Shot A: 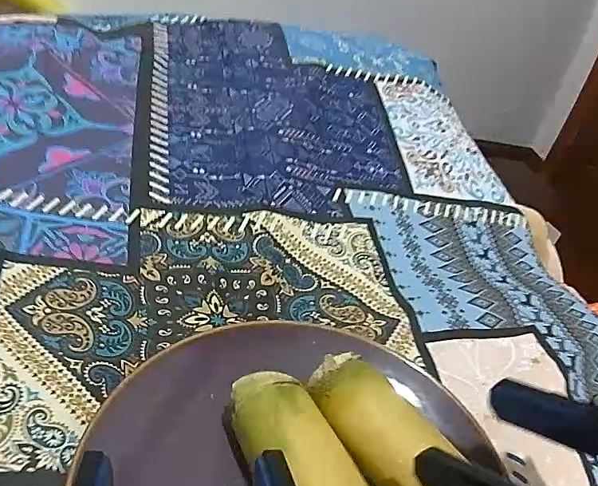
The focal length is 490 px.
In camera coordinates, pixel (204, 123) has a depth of 14.5 inches.
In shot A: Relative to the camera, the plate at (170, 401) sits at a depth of 7.4 inches.
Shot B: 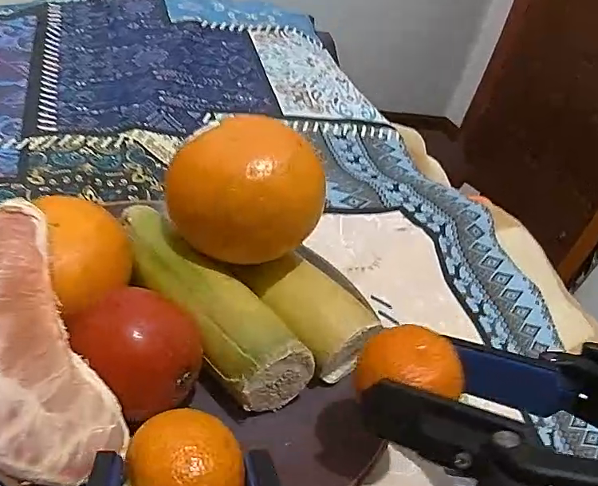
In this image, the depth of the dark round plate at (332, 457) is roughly 6.7 inches.
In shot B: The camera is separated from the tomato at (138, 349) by 5.8 inches.
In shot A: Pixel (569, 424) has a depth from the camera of 6.0 inches.
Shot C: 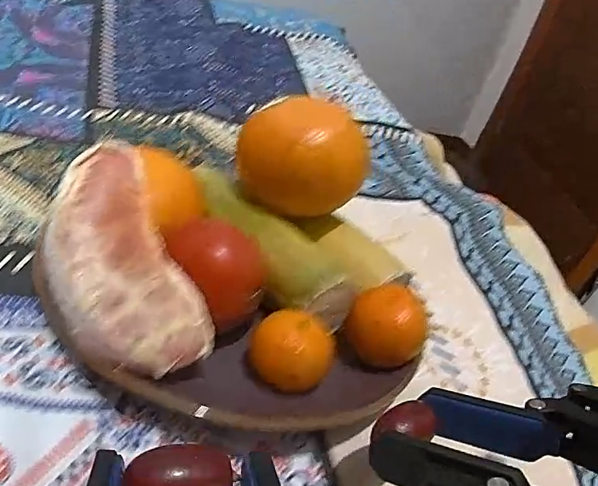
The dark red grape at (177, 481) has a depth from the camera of 4.1 inches.
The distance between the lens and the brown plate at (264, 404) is 7.0 inches.
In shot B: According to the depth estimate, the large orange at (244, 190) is 7.3 inches from the camera.
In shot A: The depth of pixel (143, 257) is 10.5 inches.
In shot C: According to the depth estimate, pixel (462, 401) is 6.7 inches from the camera.
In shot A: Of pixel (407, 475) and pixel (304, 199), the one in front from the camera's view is pixel (407, 475).
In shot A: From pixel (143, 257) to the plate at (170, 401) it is 4.1 inches.
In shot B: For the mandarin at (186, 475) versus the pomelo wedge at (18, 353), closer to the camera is the mandarin.
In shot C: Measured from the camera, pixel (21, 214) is 9.2 inches away.
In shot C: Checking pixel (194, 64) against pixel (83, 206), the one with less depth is pixel (83, 206).
